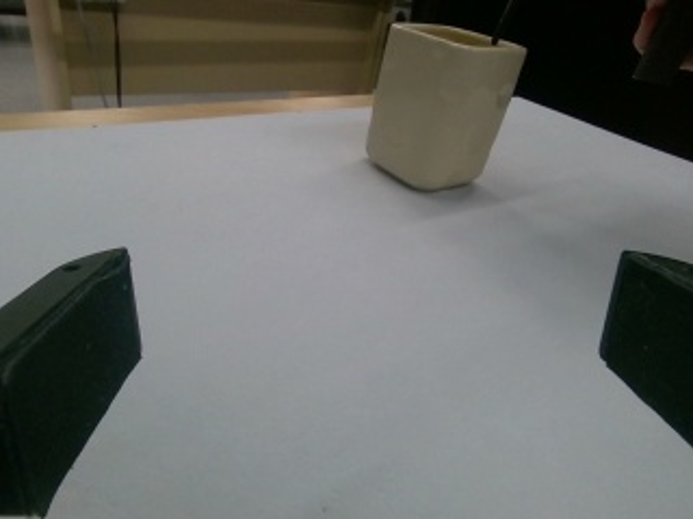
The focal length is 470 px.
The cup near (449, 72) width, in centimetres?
9.9
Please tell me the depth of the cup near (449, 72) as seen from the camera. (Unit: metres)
0.312
